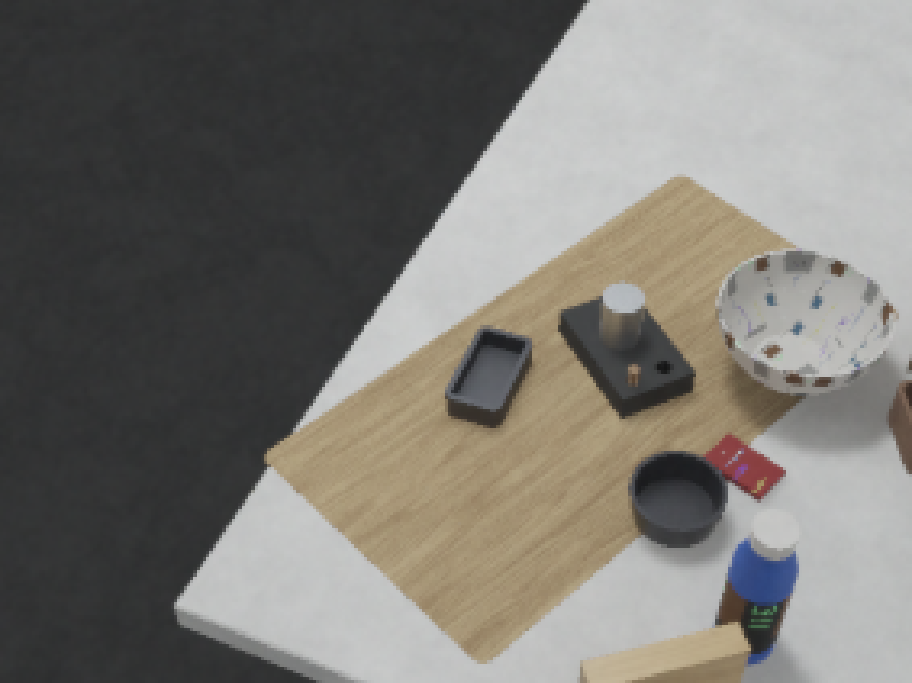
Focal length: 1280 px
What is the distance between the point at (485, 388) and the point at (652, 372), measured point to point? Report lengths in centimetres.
13.7 centimeters
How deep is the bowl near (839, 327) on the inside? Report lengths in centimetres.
6.1 centimeters
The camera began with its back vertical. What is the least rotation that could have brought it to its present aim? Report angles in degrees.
47°
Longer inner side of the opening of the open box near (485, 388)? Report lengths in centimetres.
7.4 centimeters
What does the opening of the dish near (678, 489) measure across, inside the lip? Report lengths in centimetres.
6.7 centimeters
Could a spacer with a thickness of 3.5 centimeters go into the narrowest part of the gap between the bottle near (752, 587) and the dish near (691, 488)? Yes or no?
Yes
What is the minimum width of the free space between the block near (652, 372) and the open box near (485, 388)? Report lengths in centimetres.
3.5 centimeters
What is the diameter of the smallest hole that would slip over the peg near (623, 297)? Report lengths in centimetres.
3.4 centimeters
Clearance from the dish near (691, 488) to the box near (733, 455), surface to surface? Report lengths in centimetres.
1.7 centimeters
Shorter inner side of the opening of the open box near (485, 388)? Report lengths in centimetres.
3.9 centimeters
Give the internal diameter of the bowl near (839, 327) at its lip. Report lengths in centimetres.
13.5 centimeters
